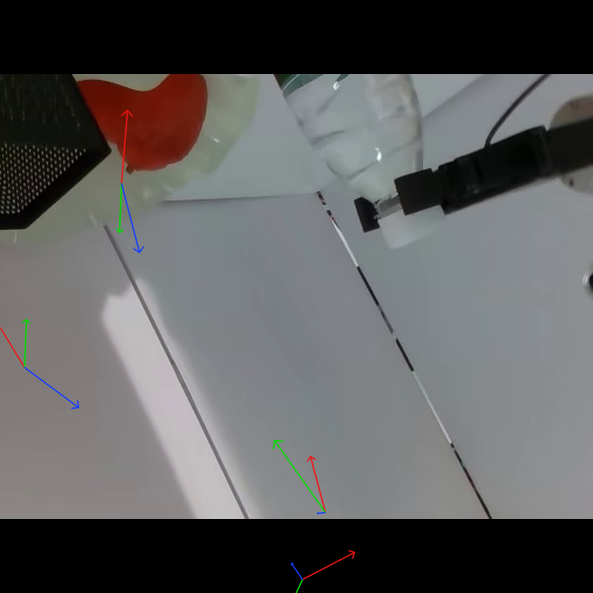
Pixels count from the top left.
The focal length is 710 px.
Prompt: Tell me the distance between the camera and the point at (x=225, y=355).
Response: Approx. 71.9 cm.

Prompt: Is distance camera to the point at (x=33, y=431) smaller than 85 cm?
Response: Yes.

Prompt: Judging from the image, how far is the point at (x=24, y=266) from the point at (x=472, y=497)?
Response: Approx. 64.4 cm.

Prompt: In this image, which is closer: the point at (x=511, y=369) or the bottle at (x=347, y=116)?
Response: The bottle at (x=347, y=116).

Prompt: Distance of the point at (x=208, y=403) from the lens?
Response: Approx. 67.1 cm.

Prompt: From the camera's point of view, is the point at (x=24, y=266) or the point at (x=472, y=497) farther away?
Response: The point at (x=472, y=497).

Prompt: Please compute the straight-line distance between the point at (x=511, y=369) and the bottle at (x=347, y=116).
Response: Approx. 59.7 cm.

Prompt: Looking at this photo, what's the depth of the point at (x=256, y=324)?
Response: Approx. 78.0 cm.

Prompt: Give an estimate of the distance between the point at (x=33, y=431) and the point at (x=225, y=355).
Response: Approx. 22.8 cm.

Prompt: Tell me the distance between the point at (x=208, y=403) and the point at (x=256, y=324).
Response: Approx. 13.6 cm.

